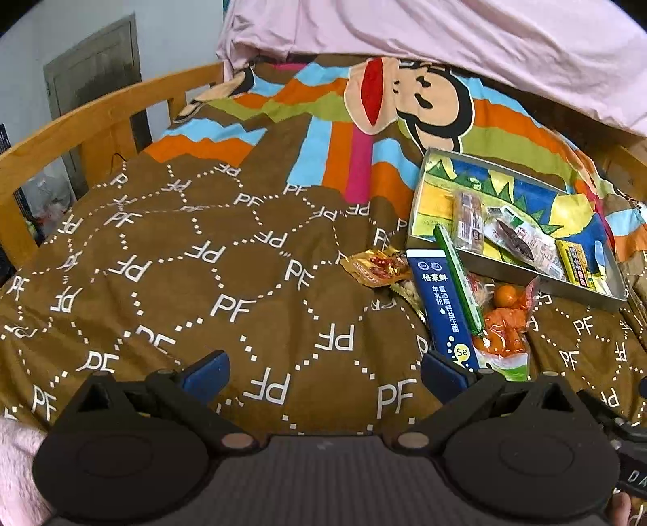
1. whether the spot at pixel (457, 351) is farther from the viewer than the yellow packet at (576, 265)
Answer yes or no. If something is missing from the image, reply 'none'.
no
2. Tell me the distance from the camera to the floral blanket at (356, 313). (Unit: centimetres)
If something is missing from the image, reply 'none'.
none
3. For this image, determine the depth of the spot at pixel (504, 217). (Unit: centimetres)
40.1
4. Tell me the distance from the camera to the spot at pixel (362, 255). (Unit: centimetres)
33.6
